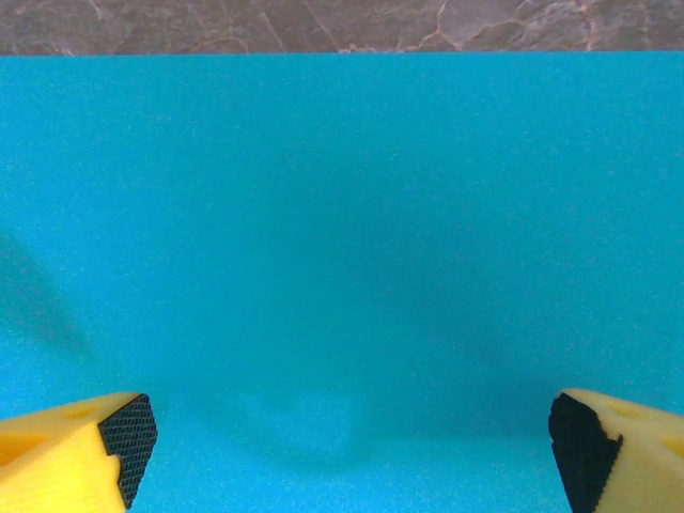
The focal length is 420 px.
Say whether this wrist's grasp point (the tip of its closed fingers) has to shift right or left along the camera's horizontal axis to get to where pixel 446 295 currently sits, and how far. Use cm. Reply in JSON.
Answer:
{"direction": "right", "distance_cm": 2.5}

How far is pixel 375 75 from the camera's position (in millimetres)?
94

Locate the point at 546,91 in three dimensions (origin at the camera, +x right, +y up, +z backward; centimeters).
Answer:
(4.7, 3.8, -9.4)

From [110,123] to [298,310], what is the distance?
61 mm

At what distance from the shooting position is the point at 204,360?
101 millimetres

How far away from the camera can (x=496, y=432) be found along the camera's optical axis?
0.338ft

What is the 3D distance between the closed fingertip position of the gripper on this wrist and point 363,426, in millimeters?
13

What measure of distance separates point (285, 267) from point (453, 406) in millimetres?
53

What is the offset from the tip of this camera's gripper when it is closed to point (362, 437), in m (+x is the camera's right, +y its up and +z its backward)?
(0.005, -0.010, -0.010)

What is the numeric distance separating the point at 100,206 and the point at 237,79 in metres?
0.043

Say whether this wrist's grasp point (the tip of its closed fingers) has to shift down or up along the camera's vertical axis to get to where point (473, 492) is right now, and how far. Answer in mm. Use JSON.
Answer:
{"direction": "down", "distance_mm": 24}

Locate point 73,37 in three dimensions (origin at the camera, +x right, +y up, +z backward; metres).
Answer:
(-0.059, 0.049, -0.093)

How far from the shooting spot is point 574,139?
95 millimetres

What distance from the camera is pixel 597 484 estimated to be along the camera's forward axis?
0.245ft

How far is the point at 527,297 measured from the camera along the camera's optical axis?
9.9cm

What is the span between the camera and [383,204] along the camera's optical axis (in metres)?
0.097

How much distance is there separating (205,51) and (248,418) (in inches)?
3.39

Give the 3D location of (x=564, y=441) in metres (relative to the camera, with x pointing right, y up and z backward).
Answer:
(0.047, -0.038, -0.085)

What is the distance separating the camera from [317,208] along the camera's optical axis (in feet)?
0.318

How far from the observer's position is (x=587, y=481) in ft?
0.255

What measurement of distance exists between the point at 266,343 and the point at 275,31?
7.1 cm

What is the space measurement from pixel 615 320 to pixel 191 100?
4.39 inches
